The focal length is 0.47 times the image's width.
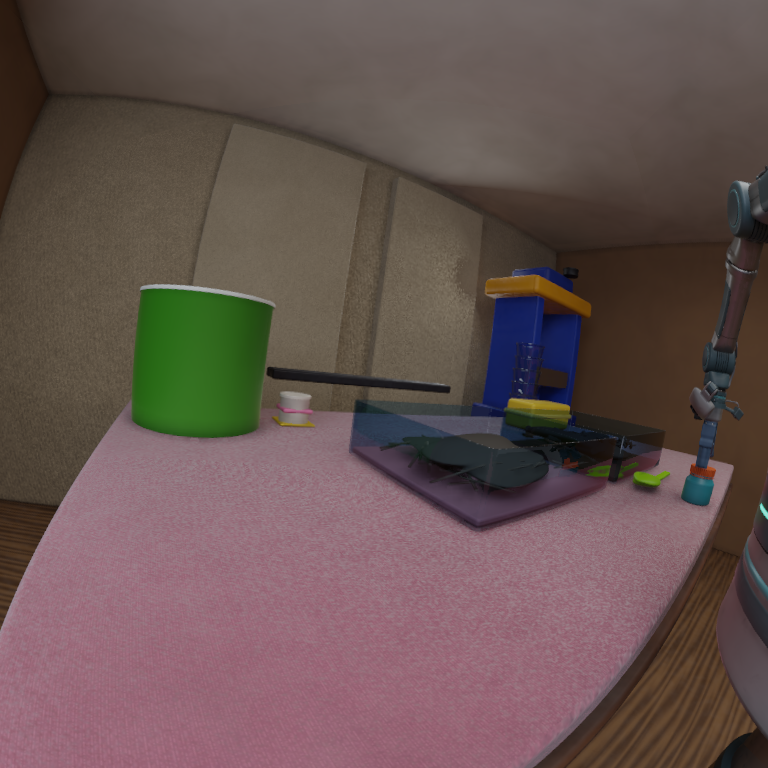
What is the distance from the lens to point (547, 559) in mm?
414

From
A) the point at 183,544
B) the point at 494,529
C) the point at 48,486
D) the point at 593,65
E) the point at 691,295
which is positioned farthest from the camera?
the point at 691,295

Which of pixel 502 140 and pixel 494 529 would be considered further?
pixel 502 140

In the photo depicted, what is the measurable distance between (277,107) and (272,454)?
183.4cm

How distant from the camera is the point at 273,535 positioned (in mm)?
410

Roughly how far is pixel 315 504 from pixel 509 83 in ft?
5.703

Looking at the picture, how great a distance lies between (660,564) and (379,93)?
6.502 ft

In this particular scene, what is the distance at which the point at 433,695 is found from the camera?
194 millimetres

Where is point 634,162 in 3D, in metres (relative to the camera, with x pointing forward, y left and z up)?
(1.395, -1.376, 1.217)

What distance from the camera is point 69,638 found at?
0.151 m

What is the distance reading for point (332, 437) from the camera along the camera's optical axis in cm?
98.0

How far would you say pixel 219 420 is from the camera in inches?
30.84

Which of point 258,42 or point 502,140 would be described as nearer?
point 258,42

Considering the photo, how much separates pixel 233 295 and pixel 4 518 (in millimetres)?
1812

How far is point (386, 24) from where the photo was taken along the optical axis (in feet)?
2.935

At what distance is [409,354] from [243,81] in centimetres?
186.4

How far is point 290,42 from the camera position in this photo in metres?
1.001

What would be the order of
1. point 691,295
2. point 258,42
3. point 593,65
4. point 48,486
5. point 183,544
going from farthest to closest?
point 691,295 > point 48,486 > point 258,42 > point 593,65 > point 183,544

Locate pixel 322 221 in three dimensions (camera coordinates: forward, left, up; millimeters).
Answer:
(1862, 342, 904)

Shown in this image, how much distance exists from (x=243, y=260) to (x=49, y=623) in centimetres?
178.6

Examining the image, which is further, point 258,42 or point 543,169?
point 543,169

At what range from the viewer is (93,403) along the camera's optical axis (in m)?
1.420

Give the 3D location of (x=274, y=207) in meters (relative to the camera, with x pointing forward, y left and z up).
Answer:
(1.710, 0.581, 0.936)
